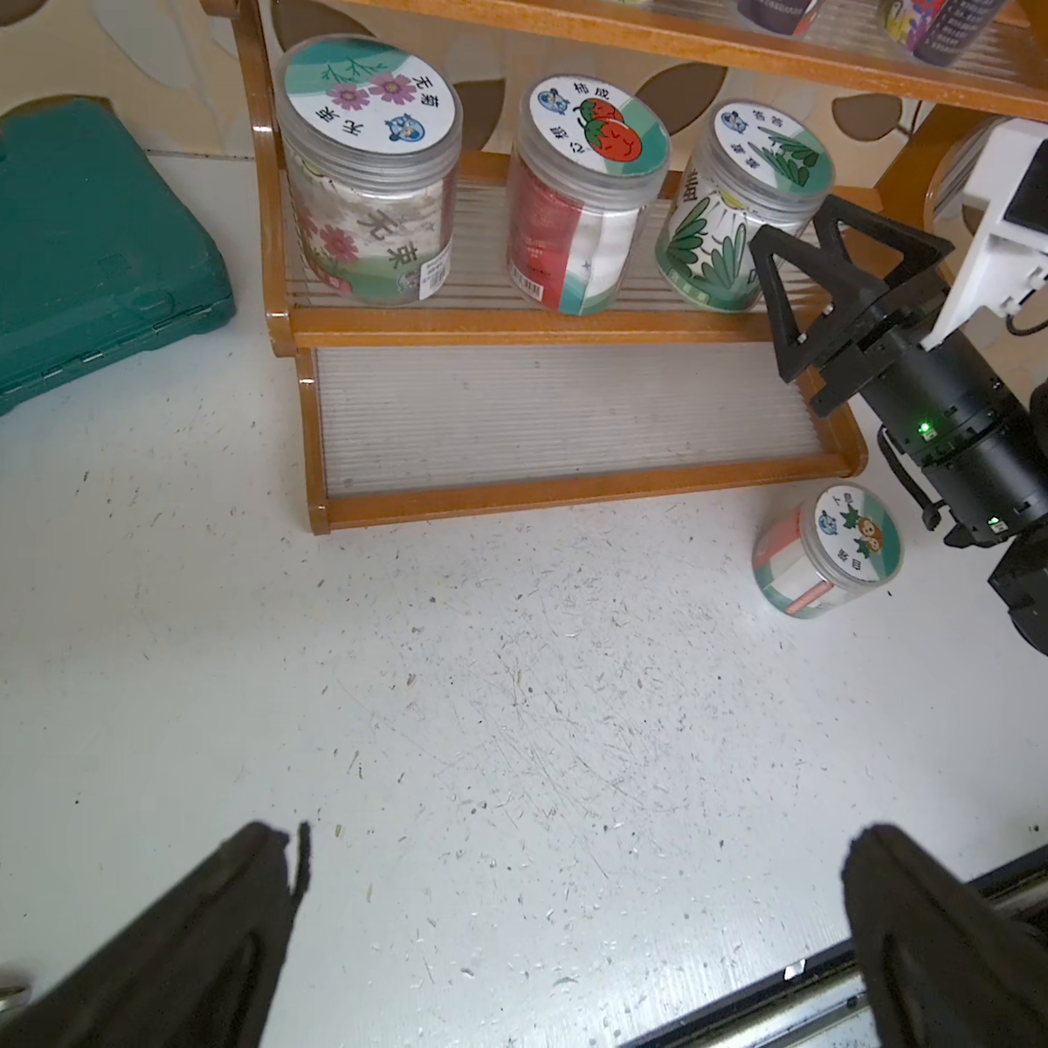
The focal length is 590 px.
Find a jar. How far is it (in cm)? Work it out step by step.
Location: (368, 106)
Edge pixels: (287, 170), (453, 170)
Apparent span = 453 - 287 = 166 px
Physical span ~ 7.6 cm
Depth = focal length * physical span / apparent span = 590 * 7.6 / 166 = 27.0 cm
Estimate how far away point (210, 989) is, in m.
0.079
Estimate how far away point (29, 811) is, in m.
0.326
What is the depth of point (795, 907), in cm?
41.4
